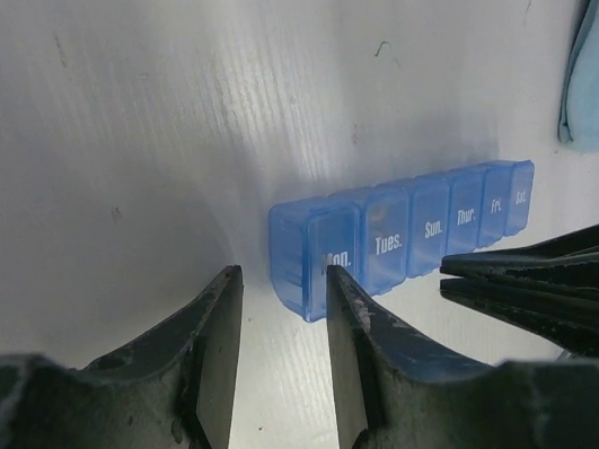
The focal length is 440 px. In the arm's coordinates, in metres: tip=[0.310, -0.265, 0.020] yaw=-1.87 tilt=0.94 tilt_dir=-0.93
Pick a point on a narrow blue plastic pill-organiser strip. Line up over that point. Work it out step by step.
Narrow blue plastic pill-organiser strip: pixel (388, 231)
Spot straight below the gripper: (281, 273)
Offset right in the image ≈ 0.042 m
Offset up in the image ≈ 0.011 m
Image right, in the arm's axes = (cos(yaw), sin(yaw)) = (cos(-1.87), sin(-1.87)) = (-0.295, -0.956)
Image up, in the arm's axes = (-sin(yaw), cos(yaw)) = (0.956, -0.295)
Move = offset right × image right + offset up × image up = 0.042 × (-0.295, -0.956) + 0.011 × (0.956, -0.295) = (-0.002, -0.043) m
Goal = tip + move = (0.310, -0.265) + (-0.002, -0.043) = (0.308, -0.308) m
Length of the move = √((-0.002)² + (-0.043)²) = 0.043 m
Lined up before moving (within 0.02 m)? 0.043 ≥ 0.02, so no
